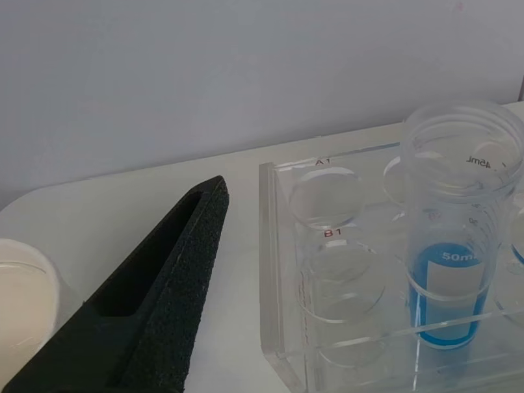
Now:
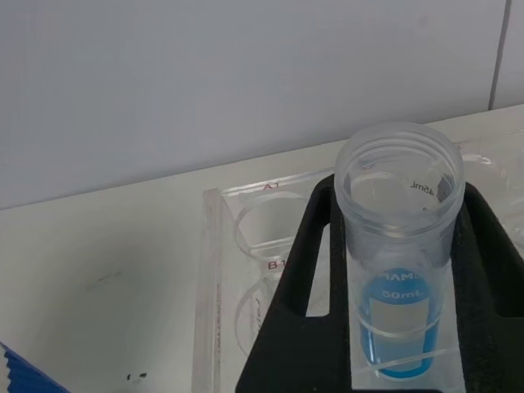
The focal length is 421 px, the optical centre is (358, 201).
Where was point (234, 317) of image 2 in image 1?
[292, 281]
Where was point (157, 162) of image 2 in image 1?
[213, 137]
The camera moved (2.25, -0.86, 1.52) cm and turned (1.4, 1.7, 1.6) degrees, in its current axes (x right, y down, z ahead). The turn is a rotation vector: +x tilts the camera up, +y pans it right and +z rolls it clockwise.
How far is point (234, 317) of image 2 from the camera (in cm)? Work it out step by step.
In image 1: (292, 281)
Lens distortion: small
With the camera's turn undone = (292, 281) rotated by (-1.4, -1.7, -1.6) degrees = (281, 294)
Shift in x = 281 - 234 = 47 px
Pixels from centre = 281 - 358 = -77 px
Depth = (focal length * move right - pixels from centre * move ahead) / shift = (421 * 2.25 - (-77) * 1.52) / 47 = (947.25 - (-117.04)) / 47 = 1064.29 / 47 = 22.6 cm
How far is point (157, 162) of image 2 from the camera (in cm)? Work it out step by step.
In image 1: (213, 137)
Lens distortion: small
With the camera's turn undone = (213, 137) rotated by (-1.4, -1.7, -1.6) degrees = (198, 151)
Shift in x = 198 - 157 = 41 px
Pixels from centre = 198 - 358 = -160 px
Depth = (focal length * move right - pixels from centre * move ahead) / shift = (421 * 2.25 - (-160) * 1.52) / 41 = (947.25 - (-243.2)) / 41 = 1190.45 / 41 = 29.0 cm
